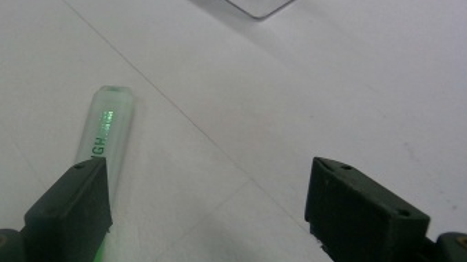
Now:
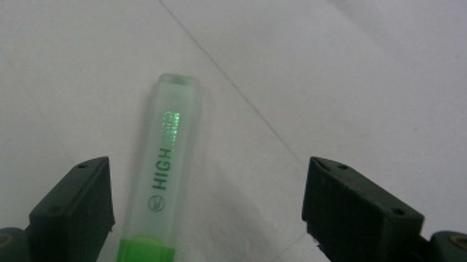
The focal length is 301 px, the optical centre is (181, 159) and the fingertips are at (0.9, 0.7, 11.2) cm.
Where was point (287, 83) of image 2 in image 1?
[206, 90]
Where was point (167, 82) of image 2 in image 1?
[104, 90]
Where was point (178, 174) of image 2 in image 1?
[111, 158]
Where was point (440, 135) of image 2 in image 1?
[332, 120]
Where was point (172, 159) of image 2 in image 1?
[106, 145]
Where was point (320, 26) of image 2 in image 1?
[231, 50]
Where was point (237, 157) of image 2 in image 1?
[166, 147]
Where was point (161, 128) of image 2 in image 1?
[98, 123]
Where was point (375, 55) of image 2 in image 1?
[275, 66]
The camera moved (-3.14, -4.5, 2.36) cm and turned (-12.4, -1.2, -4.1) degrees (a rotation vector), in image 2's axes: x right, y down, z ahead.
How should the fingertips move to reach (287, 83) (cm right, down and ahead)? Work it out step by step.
Match in image 1: (206, 90)
Lens distortion: small
With the camera's turn undone = (206, 90) rotated by (12.4, 1.2, 4.1) degrees = (222, 19)
Parallax in x = 222 - 287 = -65 px
Pixels from centre = 222 - 181 = 41 px
Depth = (focal length × move right - pixels from centre × move ahead) / parallax = (301 × (-3.14) - 41 × 2.36) / (-65) = (-945.14 - 96.76) / (-65) = -1041.9 / (-65) = 16.0 cm
Right of the camera = (x - centre x) × depth / focal length = (287 - 181) × 16.0 / 301 = 5.6 cm
Down from the camera = (y - centre y) × depth / focal length = (83 - 159) × 16.0 / 301 = -4.0 cm
From the fingertips = (right, down, depth) - fingertips = (5.6, -4.0, 16.0) - (0.9, 0.7, 11.2) = (4.7, -4.7, 4.8) cm
Between the fingers? no
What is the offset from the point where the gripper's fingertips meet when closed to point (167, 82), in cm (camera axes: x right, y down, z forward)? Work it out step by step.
Match in image 1: (104, 90)
Lens distortion: small
With the camera's turn undone = (104, 90) rotated by (12.4, 1.2, 4.1) degrees = (113, 12)
Parallax in y = 12 - 82 = -70 px
Pixels from centre = 12 - 159 = -147 px
Depth = (focal length × move down - pixels from centre × move ahead) / parallax = (301 × (-4.5) - (-147) × 2.36) / (-70) = (-1354.5 - (-346.92)) / (-70) = -1007.58 / (-70) = 14.4 cm
Right of the camera = (x - centre x) × depth / focal length = (167 - 181) × 14.4 / 301 = -0.7 cm
Down from the camera = (y - centre y) × depth / focal length = (82 - 159) × 14.4 / 301 = -3.7 cm
From the fingertips = (right, down, depth) - fingertips = (-0.7, -3.7, 14.4) - (0.9, 0.7, 11.2) = (-1.6, -4.4, 3.2) cm
Between the fingers? no
